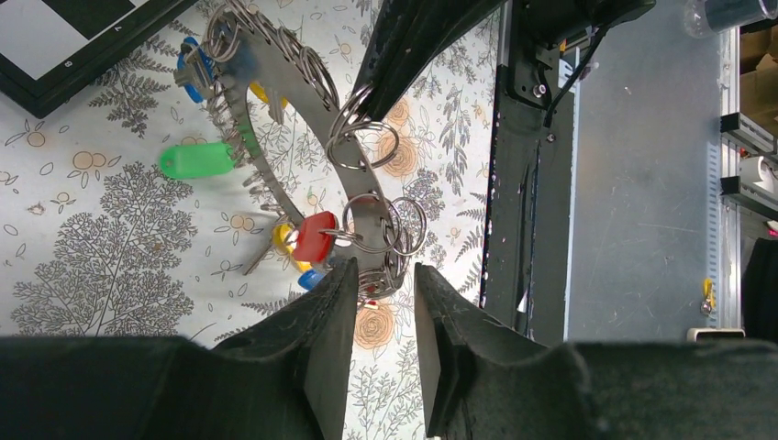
Reading the scene right to left like a line of text, which comes first, the green key at (187, 160) or the small red key at (315, 242)?
=> The small red key
Which word wrongly describes where the green key at (187, 160) is relative to the small red key at (315, 242), right or left?
=> Right
Moving straight at a fixed speed, which of the green key at (187, 160) or the small red key at (315, 242) would take the camera more seconds to touch?
=> The green key
